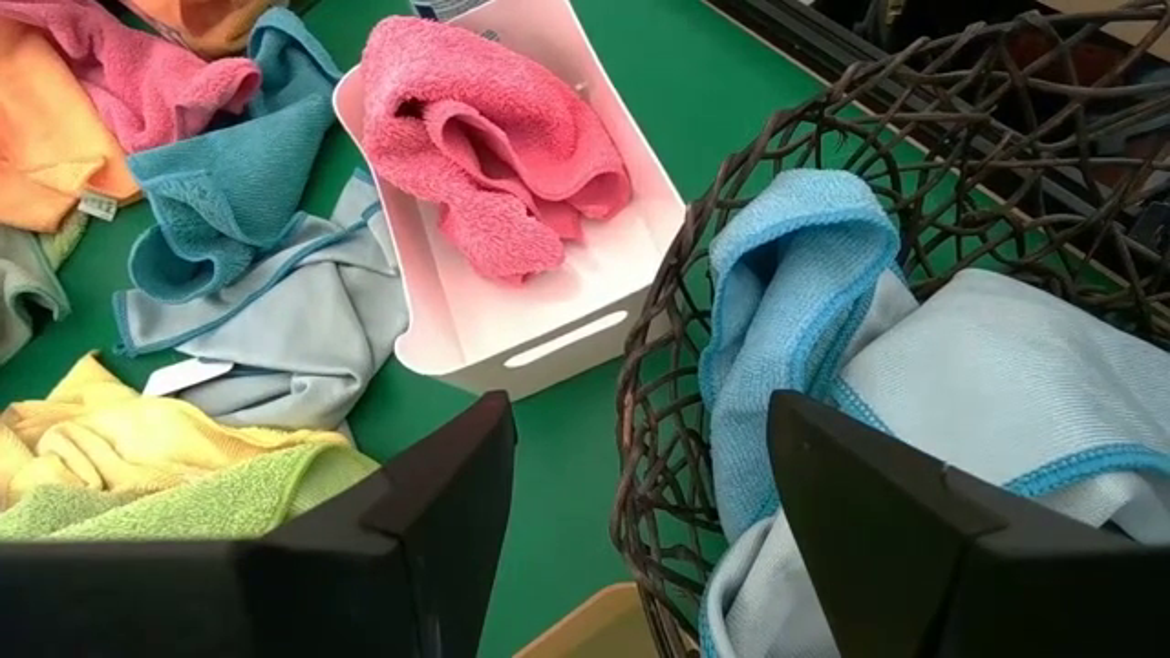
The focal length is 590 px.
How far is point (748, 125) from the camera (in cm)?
35.5
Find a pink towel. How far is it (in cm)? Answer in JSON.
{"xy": [485, 137], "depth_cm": 29.9}
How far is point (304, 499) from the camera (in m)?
0.278
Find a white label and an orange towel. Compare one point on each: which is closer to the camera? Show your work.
White label: at (192, 371), depth: about 34.8 cm
Orange towel: at (63, 158), depth: about 42.5 cm
Compare the depths: 34.8 < 42.5
Answer: white label
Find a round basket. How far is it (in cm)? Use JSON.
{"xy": [1000, 143], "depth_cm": 24.8}
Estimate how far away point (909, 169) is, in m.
0.261
